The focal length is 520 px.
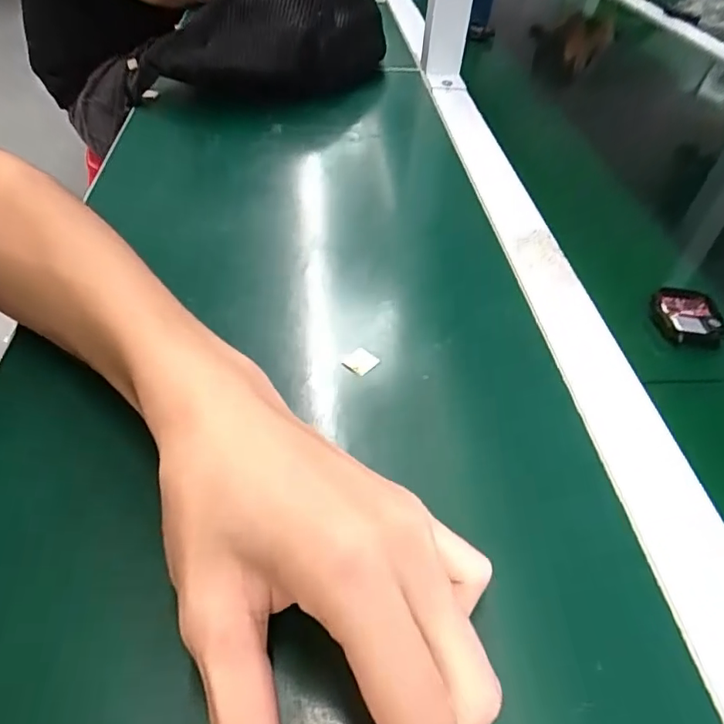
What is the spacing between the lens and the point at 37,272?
0.25 metres

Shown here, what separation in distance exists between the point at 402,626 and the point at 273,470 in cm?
6.0

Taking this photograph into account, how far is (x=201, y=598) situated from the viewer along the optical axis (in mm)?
155

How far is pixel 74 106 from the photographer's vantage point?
94.7 cm

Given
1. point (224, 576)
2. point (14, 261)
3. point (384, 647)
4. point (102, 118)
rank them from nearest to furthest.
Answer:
point (384, 647)
point (224, 576)
point (14, 261)
point (102, 118)

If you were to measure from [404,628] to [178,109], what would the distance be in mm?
530

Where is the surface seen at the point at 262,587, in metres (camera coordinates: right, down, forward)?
(-0.030, 0.069, 0.158)

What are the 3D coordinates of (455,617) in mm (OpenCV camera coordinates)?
(27, 73, 150)

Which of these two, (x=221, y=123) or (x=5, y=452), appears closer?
(x=5, y=452)

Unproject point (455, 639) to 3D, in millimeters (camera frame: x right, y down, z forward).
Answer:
(26, 78, 147)

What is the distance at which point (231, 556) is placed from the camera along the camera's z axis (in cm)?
15.6

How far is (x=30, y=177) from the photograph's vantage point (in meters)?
0.29

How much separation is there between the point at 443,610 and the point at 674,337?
0.24 m

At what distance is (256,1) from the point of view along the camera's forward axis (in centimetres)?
49.1

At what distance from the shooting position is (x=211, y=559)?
15.7cm

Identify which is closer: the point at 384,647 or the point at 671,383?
the point at 384,647

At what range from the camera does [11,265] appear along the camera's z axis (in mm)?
255

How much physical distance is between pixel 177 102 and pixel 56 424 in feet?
1.25

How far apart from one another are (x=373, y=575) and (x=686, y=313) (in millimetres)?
282

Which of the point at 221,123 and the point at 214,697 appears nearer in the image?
the point at 214,697

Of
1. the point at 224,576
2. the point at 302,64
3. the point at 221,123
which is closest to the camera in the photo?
the point at 224,576

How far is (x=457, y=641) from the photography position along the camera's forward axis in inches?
5.79

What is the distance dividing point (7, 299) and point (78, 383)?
59 mm
